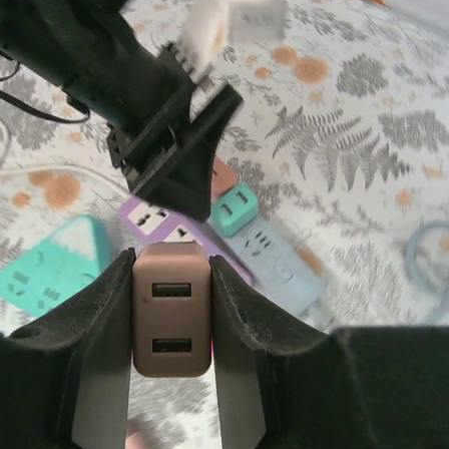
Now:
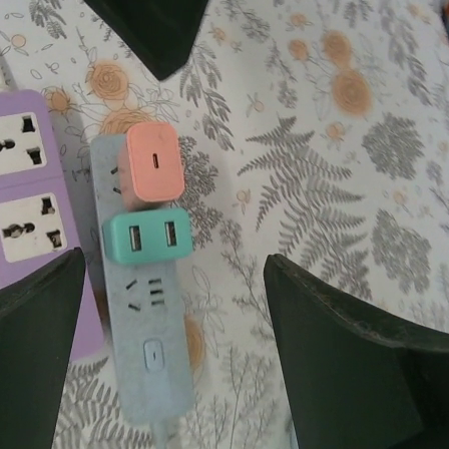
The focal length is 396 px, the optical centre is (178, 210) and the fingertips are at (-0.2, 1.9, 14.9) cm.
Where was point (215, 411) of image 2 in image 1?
[351, 290]
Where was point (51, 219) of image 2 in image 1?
[188, 236]
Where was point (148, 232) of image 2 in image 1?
[231, 203]
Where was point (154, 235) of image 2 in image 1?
[235, 202]
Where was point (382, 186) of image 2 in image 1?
[369, 102]
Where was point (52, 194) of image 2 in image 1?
[181, 225]
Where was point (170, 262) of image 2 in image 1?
[258, 217]
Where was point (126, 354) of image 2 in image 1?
[267, 279]
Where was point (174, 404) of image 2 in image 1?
[313, 291]
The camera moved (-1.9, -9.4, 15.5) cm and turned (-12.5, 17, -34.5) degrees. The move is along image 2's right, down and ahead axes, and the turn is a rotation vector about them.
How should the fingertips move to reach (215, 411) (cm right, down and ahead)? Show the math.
Same point in image 1: (351, 290)
Lens distortion: small
With the camera's turn undone = (351, 290) rotated by (12.5, -17, 34.5) degrees = (183, 247)
Disparity in y = 247 - 411 = -164 px
Pixels from centre = 247 - 210 = 37 px
Depth = (focal length * move down - pixels from centre * move ahead) / disparity = (396 * (-9.4) - 37 * 15.5) / (-164) = (-3722.4 - 573.5) / (-164) = -4295.9 / (-164) = 26.2 cm
Right of the camera = (x - centre x) * depth / focal length = (215 - 178) * 26.2 / 396 = 2.4 cm
Down from the camera = (y - centre y) * depth / focal length = (411 - 210) * 26.2 / 396 = 13.3 cm
Offset = (right, down, depth) - fingertips = (2.4, 13.3, 26.2) - (-0.2, 1.9, 14.9) = (2.6, 11.4, 11.3) cm
If I closed now, would that point be between the fingertips? no
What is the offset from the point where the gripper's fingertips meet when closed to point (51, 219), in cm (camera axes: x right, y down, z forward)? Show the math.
Same point in image 1: (188, 236)
Lens distortion: small
With the camera's turn undone = (188, 236) rotated by (12.5, -17, 34.5) degrees = (83, 118)
Disparity in y = 118 - 219 = -101 px
Pixels from centre = 118 - 210 = -92 px
Depth = (focal length * move down - pixels from centre * move ahead) / disparity = (396 * (-9.4) - (-92) * 15.5) / (-101) = (-3722.4 - (-1426)) / (-101) = -2296.4 / (-101) = 22.7 cm
Right of the camera = (x - centre x) * depth / focal length = (51 - 178) * 22.7 / 396 = -7.3 cm
Down from the camera = (y - centre y) * depth / focal length = (219 - 210) * 22.7 / 396 = 0.5 cm
Offset = (right, down, depth) - fingertips = (-7.3, 0.5, 22.7) - (-0.2, 1.9, 14.9) = (-7.1, -1.4, 7.8) cm
If I closed now, would that point be between the fingertips? no
